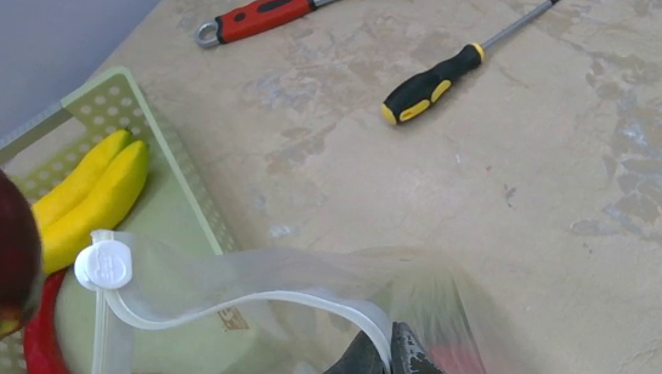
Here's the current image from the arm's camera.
> Checking: how far is pixel (383, 215) from my camera right now?
a. 30.5 cm
b. 21.6 cm
c. 43.0 cm
d. 15.4 cm
c.
> Is pixel (29, 210) further back in the scene than pixel (558, 44)?
a. No
b. Yes
a.
> Measured from the camera, is pixel (202, 67) farther than pixel (470, 194)?
a. Yes
b. No
a.
> I want to know how far pixel (470, 194) is from pixel (21, 154).
a. 66.0 cm
b. 41.4 cm
b.
